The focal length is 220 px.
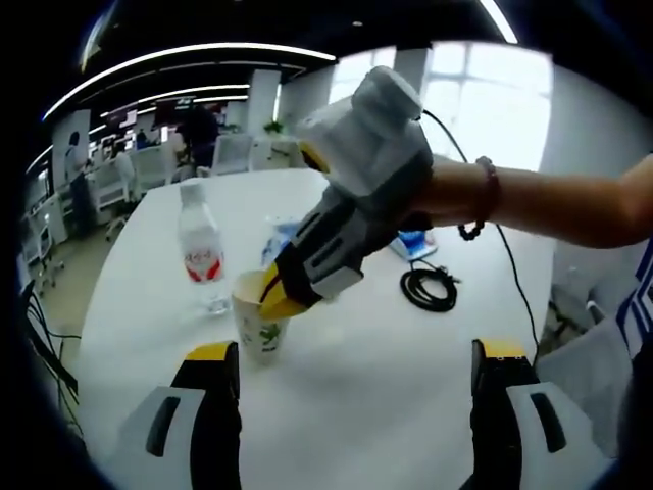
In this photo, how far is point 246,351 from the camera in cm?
20.5

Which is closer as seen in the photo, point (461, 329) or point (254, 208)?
point (461, 329)

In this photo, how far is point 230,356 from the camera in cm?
8.5

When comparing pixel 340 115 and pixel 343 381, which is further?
pixel 343 381

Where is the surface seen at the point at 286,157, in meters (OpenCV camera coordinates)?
(-1.265, -1.919, 4.005)

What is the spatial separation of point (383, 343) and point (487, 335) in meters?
0.18

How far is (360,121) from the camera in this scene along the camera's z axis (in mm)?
99

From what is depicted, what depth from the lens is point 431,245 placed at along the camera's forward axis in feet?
1.66

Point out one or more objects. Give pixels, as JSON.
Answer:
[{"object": "water bottle", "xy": [202, 256]}]

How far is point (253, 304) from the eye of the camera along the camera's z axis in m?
0.17

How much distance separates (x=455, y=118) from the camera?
6.917 feet

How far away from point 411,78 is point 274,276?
341.7cm

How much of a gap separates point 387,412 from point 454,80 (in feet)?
10.57

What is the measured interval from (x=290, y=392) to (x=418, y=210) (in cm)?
21.3

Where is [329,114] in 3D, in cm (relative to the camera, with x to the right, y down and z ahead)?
(-1.0, -7.5, 10.1)

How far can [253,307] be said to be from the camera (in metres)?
0.17

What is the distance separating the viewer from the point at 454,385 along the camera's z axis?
0.21 meters

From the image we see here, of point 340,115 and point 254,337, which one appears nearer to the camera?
point 340,115
